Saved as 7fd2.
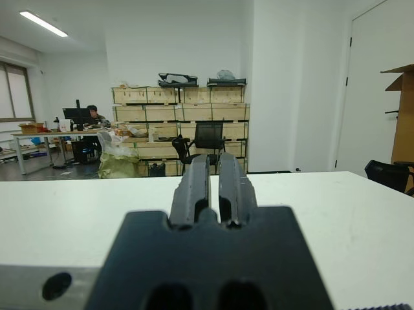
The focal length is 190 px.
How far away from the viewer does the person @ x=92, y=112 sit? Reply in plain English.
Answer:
Depth: 12.7 feet.
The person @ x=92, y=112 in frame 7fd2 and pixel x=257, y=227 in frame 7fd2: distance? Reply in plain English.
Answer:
I'd say 15.3 feet.
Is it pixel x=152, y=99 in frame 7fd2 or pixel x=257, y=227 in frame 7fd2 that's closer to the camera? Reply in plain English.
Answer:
Pixel x=257, y=227 in frame 7fd2 is in front.
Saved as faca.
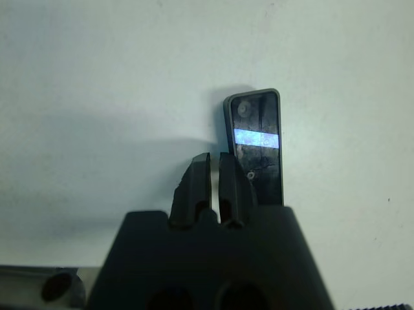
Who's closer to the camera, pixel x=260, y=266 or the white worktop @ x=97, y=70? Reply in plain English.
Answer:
Pixel x=260, y=266 is closest.
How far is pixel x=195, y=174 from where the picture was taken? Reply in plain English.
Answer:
0.3 feet or so.
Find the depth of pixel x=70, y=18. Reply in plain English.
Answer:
Pixel x=70, y=18 sits about 0.3 feet away.
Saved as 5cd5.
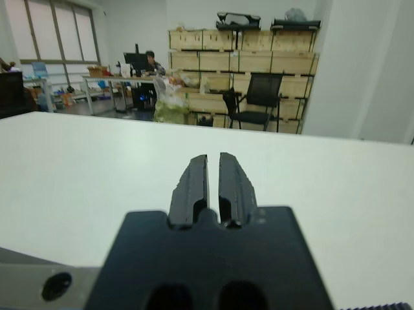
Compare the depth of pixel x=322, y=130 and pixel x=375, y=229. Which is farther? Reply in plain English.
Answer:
Farther: pixel x=322, y=130
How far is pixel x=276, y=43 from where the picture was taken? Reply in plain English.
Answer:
Looks like 7.8 feet.
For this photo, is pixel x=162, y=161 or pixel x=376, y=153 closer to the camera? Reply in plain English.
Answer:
Closer: pixel x=162, y=161
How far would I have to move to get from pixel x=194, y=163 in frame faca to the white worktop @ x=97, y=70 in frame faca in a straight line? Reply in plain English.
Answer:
0.2 feet
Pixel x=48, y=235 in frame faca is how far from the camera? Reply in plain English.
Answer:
Looks like 0.4 feet.
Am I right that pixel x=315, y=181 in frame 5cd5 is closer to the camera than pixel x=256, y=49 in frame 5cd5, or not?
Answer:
yes
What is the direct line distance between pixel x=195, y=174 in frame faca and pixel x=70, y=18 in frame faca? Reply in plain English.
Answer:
Approximately 0.3 feet.
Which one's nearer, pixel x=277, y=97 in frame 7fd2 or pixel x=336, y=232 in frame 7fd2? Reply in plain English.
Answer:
Pixel x=336, y=232 in frame 7fd2 is closest.
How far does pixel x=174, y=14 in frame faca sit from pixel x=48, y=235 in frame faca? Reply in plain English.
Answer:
Around 0.5 feet.
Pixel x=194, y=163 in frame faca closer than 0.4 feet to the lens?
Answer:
yes
